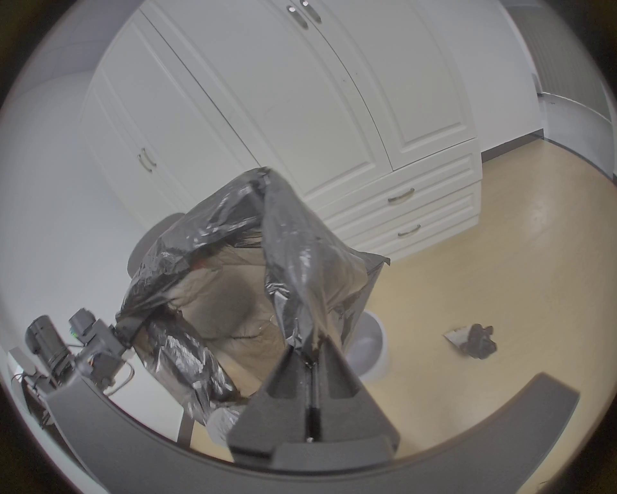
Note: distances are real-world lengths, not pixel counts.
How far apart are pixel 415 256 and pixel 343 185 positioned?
0.52 metres

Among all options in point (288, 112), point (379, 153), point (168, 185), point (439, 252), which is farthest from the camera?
point (439, 252)

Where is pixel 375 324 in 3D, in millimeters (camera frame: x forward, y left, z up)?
(442, -194, -225)

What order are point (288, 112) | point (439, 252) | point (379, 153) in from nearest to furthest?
point (288, 112) → point (379, 153) → point (439, 252)

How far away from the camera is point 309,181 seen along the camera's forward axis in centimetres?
56.7

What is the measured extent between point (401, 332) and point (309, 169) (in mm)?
687

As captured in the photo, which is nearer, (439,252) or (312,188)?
(312,188)

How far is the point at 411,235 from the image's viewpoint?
0.68 meters

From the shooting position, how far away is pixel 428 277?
2.075ft

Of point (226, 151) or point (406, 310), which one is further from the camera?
point (406, 310)

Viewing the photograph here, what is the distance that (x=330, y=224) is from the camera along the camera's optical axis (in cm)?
66.8

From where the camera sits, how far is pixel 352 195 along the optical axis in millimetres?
586

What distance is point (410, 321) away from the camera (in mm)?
555

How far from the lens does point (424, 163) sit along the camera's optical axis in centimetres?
48.2

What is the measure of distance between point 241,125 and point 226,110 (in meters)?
0.08

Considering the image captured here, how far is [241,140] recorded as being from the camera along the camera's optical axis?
1.565 feet

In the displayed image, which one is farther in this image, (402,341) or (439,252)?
(439,252)

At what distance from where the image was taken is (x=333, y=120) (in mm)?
436

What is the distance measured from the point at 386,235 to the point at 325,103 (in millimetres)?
554

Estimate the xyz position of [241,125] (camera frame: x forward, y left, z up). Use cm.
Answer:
(44.5, 21.8, 39.7)

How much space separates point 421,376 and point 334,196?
2.287 feet

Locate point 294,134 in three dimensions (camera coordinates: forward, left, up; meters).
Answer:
(0.468, 0.047, 0.359)

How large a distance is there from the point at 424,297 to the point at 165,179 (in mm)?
1202
